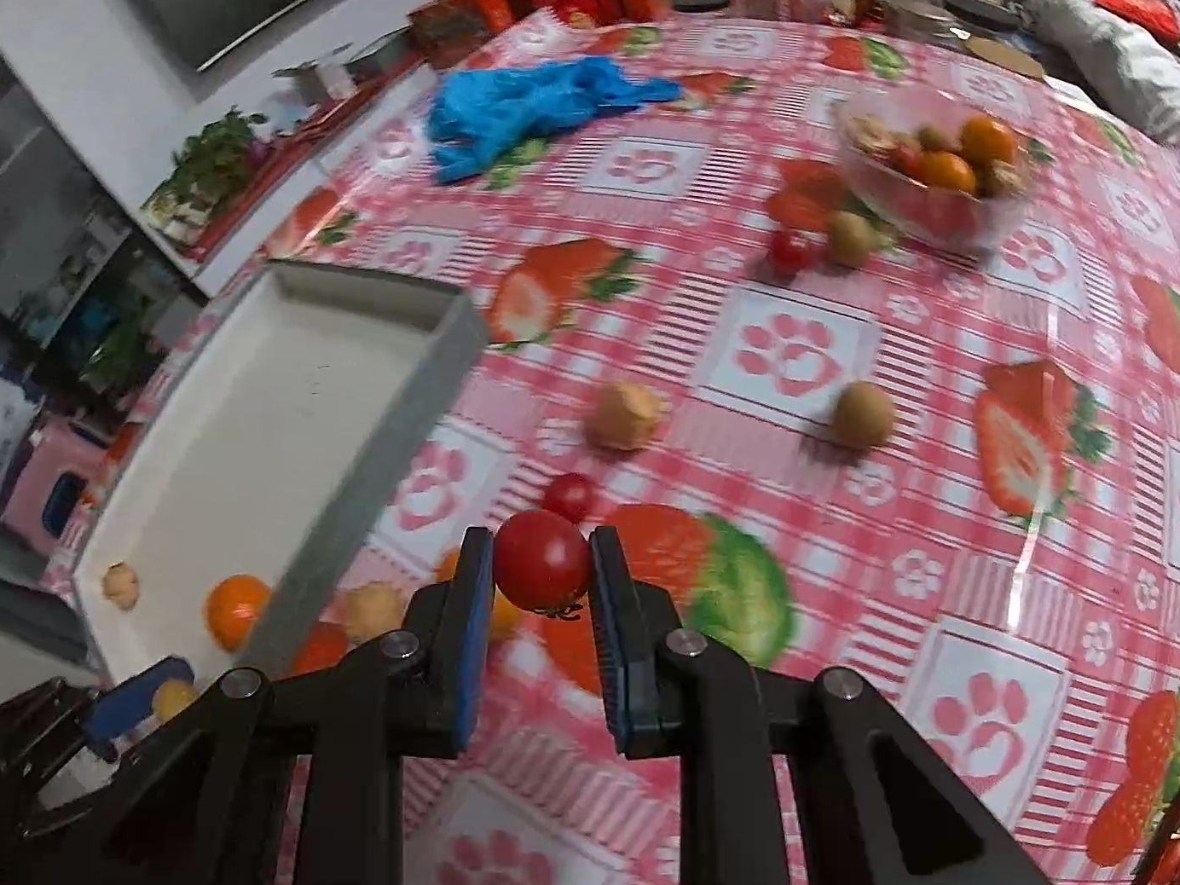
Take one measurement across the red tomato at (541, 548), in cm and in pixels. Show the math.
Real size ~ 2.3 cm
Endpoints: (541, 510), (541, 612)
Apparent size = 612 - 510 = 102 px
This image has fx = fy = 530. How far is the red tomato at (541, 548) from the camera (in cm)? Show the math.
Distance = focal length * real size / apparent size = 530 * 2.3 / 102 = 12.0 cm
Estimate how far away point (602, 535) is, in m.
0.114
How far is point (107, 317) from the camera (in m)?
1.109
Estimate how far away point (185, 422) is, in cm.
32.1
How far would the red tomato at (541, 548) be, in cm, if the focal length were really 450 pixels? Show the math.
Distance = focal length * real size / apparent size = 450 * 2.3 / 102 = 10.1 cm
